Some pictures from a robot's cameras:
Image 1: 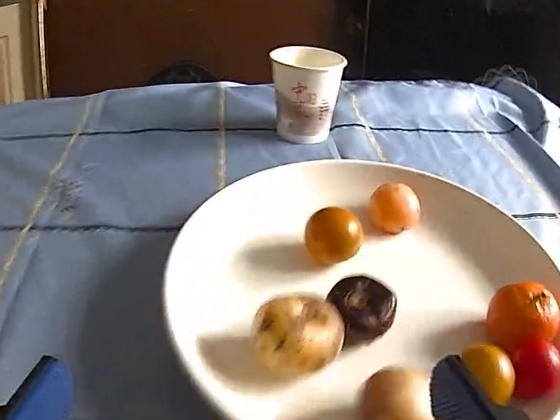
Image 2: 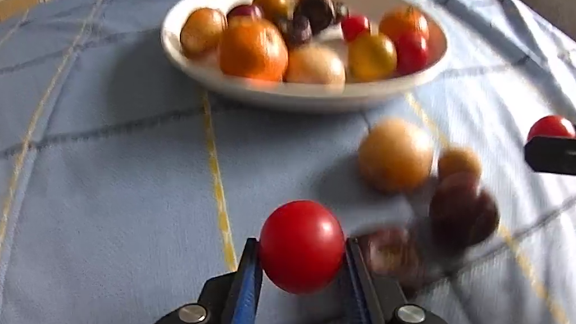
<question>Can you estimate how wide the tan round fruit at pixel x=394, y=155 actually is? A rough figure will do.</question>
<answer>4 centimeters</answer>
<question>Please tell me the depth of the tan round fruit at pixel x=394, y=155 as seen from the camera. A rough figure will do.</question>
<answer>19 centimeters</answer>
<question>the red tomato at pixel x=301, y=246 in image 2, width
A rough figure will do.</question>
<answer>3 centimeters</answer>
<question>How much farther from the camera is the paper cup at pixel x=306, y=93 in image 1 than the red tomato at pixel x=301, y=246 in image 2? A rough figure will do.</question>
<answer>32 centimeters</answer>
